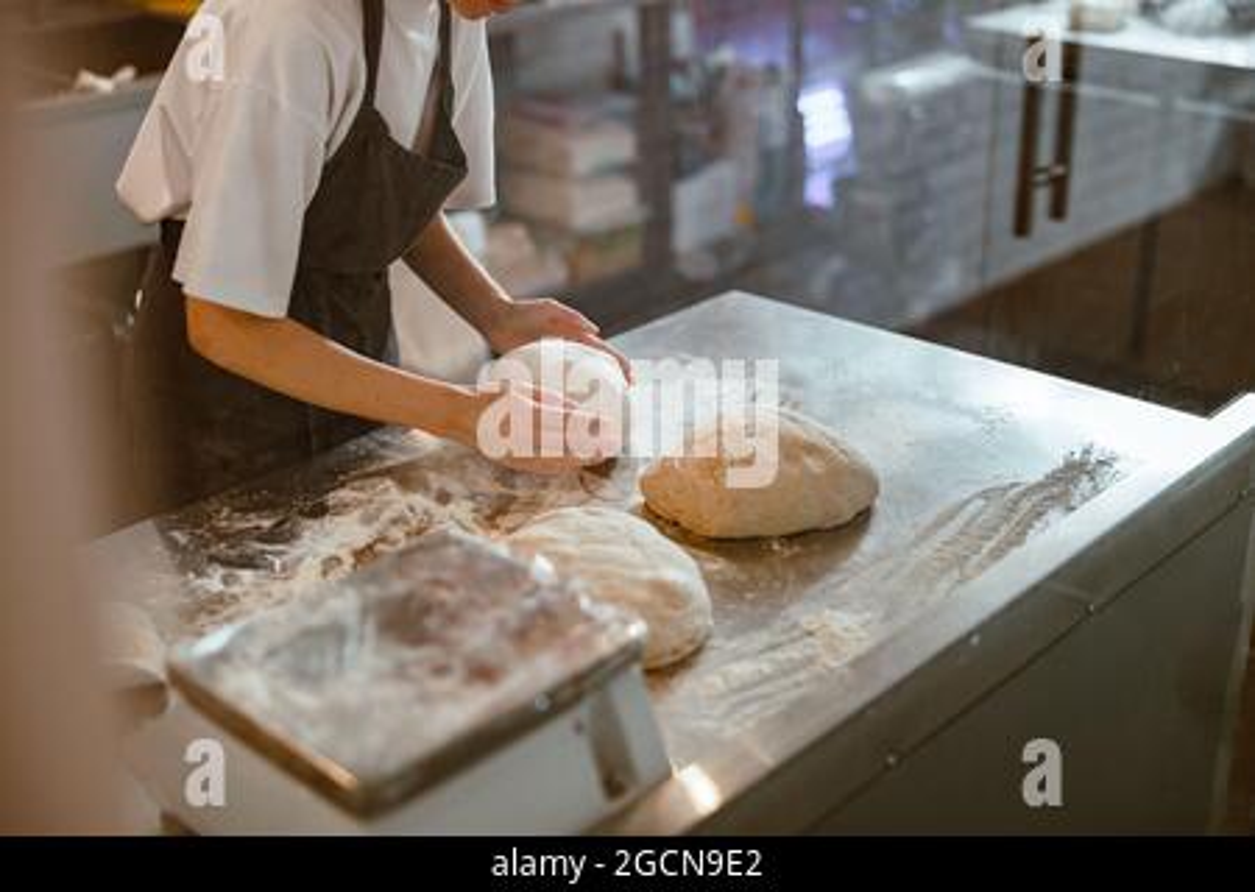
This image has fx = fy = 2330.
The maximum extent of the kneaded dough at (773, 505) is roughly 0.26 metres.
